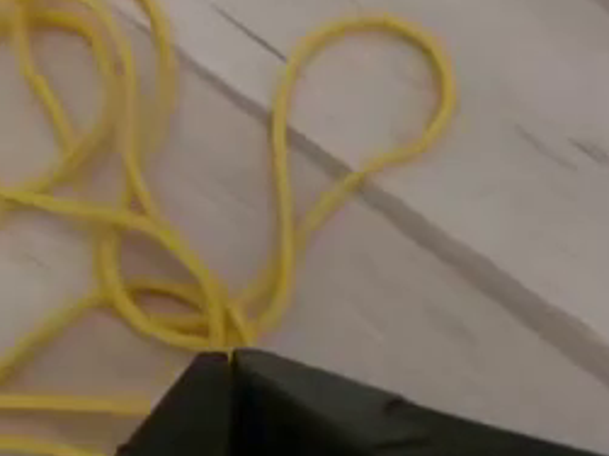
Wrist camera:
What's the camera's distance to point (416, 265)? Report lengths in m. 0.151 metres
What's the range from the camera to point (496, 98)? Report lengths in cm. 16.2 centimetres
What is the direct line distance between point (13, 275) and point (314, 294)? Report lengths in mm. 54 millimetres
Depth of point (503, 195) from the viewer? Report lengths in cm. 15.8 centimetres
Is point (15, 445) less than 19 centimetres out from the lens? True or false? True
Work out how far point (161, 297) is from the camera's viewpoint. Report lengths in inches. 5.4 inches
